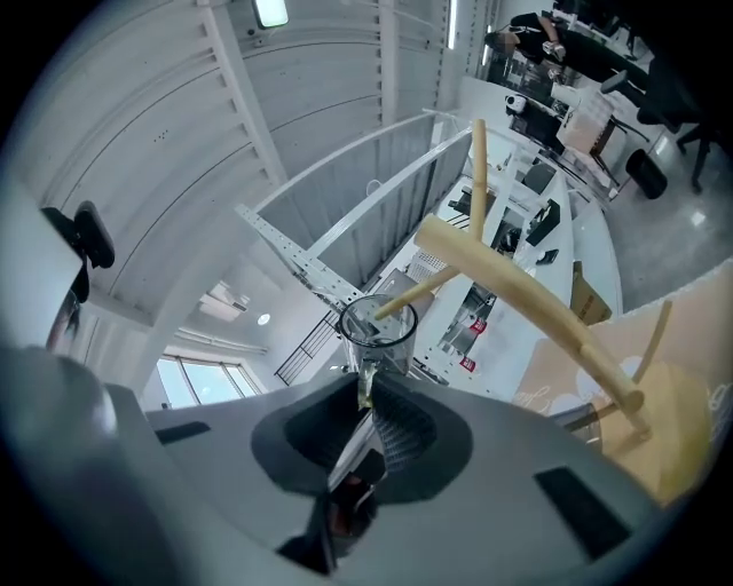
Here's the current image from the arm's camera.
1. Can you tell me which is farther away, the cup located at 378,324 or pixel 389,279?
Pixel 389,279.
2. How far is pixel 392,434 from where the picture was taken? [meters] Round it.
0.08 meters.
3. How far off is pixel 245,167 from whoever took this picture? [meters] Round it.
1.20 meters.
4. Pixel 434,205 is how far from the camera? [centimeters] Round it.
137 centimeters.
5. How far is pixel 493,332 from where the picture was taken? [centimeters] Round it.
80 centimeters.
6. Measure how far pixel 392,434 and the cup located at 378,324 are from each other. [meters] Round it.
0.07 meters.
